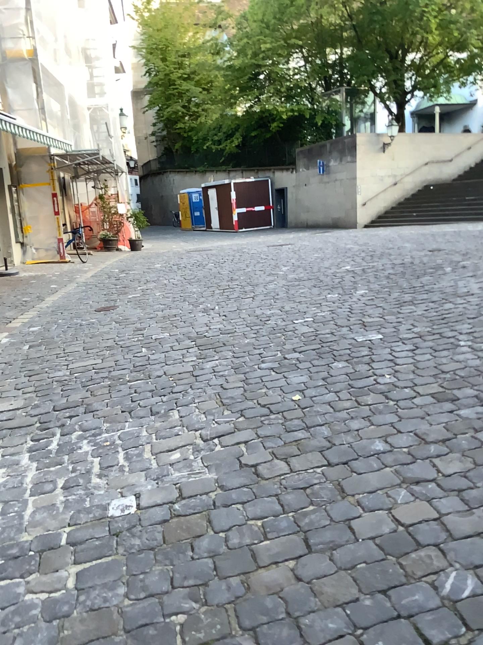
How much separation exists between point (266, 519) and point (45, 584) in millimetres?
847

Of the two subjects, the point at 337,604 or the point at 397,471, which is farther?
the point at 397,471

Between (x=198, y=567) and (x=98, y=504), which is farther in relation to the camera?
(x=98, y=504)

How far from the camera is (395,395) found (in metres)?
3.12

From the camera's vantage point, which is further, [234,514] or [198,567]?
[234,514]

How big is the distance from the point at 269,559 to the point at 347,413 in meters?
1.22

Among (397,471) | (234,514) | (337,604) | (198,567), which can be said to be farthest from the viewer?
(397,471)

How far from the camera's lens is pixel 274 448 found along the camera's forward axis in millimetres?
2684

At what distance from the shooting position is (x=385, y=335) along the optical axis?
4285mm

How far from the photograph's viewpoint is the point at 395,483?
225 cm

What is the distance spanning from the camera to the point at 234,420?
10.1 feet

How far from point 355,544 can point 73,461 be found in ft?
5.28

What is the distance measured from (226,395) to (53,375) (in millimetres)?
1634

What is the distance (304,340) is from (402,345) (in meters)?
0.82

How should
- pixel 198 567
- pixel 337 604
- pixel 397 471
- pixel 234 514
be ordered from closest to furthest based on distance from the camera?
1. pixel 337 604
2. pixel 198 567
3. pixel 234 514
4. pixel 397 471

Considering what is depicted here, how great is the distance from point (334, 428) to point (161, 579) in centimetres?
126

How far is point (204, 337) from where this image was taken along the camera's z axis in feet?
15.9

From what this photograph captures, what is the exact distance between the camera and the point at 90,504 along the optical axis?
2418 millimetres

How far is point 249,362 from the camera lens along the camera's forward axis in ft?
13.2

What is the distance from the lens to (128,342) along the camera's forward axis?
4.96m

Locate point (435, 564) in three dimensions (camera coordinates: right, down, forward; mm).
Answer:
(646, 825, 1775)

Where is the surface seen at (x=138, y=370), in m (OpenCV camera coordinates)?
(-0.79, 0.43, 4.16)

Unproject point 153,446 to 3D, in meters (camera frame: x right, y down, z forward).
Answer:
(-0.47, 0.70, 2.89)
